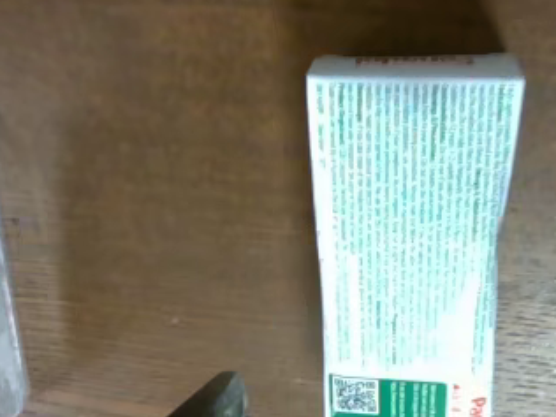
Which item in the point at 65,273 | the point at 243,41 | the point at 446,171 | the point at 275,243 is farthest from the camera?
the point at 65,273

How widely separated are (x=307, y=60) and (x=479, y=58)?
4.8cm

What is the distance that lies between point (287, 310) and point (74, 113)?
0.09 metres

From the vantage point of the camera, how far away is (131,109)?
0.18 meters

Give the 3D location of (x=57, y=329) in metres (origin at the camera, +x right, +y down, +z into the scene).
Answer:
(-0.075, 0.042, 0.215)

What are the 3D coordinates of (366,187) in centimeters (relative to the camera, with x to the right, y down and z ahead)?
(2.2, -0.5, 13.7)

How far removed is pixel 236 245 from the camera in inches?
7.35

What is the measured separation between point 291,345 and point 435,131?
10.0 cm

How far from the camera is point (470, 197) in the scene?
13.2cm

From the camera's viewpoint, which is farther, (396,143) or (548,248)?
(548,248)

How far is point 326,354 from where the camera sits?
16.0 cm

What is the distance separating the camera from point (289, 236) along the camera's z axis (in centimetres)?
18.1

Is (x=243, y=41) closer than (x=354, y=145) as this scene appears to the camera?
No

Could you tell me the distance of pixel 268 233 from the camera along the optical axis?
0.18 meters

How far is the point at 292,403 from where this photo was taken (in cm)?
20.8

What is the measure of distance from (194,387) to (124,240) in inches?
2.38

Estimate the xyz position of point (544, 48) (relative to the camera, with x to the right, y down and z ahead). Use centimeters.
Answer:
(7.1, -4.3, 14.3)

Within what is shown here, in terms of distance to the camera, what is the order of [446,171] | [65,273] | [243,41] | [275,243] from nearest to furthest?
[446,171], [243,41], [275,243], [65,273]

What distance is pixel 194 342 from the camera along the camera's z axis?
0.21 meters

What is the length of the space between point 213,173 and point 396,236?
0.06m

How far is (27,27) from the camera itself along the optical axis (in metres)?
0.17

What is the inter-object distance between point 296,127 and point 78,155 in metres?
0.07
